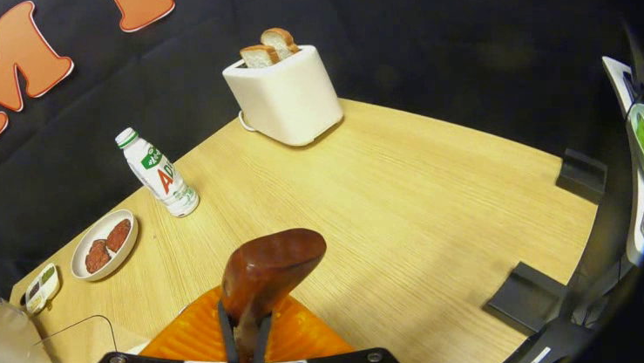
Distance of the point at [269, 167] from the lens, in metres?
0.46 m
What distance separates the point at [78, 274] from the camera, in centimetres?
38 cm
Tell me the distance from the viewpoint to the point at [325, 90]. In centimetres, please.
42 cm
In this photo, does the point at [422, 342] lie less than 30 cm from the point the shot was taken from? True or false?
True
